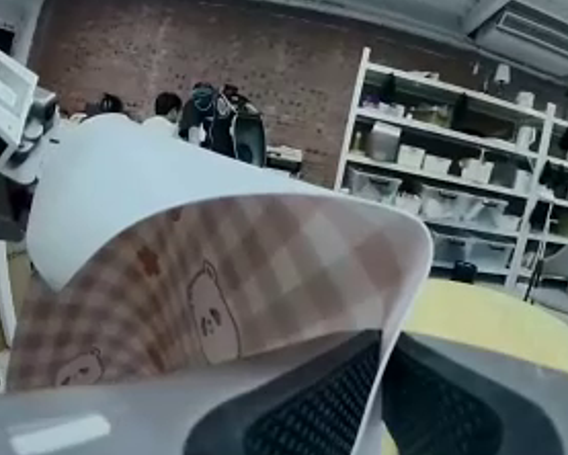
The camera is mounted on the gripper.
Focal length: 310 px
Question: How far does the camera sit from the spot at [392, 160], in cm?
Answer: 255

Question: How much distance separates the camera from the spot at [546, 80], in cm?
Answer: 247

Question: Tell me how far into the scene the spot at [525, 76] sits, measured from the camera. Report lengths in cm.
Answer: 252

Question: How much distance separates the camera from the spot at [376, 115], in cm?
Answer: 249

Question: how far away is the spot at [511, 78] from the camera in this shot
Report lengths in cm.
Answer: 257

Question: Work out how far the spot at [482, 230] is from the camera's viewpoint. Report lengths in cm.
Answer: 256

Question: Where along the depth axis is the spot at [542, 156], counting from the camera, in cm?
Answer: 223

